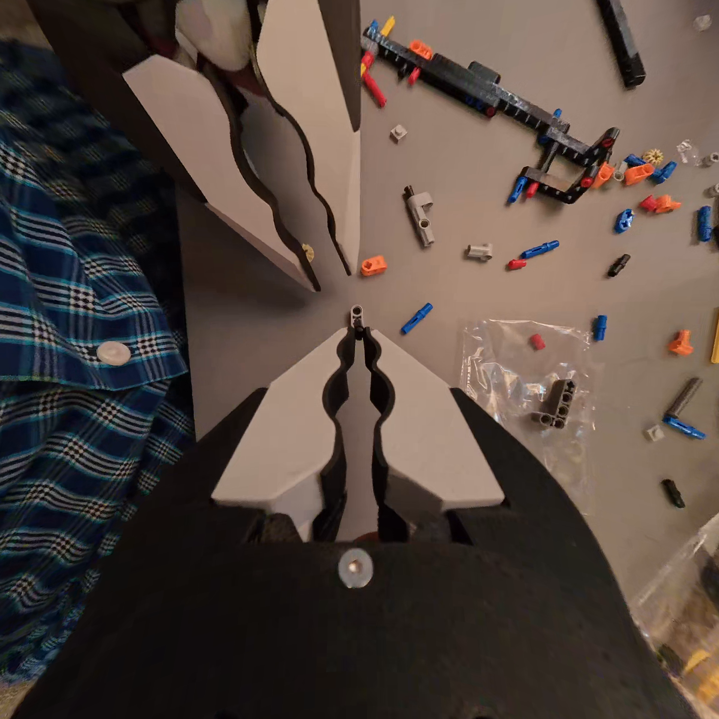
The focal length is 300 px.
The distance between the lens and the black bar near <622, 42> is 208 millimetres.
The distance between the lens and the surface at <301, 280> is 159 millimetres.
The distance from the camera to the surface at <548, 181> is 193 millimetres.
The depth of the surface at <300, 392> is 92 millimetres.
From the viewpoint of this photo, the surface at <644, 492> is 187 millimetres away.
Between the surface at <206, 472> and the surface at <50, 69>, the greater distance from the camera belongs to the surface at <50, 69>.
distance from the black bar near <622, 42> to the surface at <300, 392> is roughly 325 millimetres
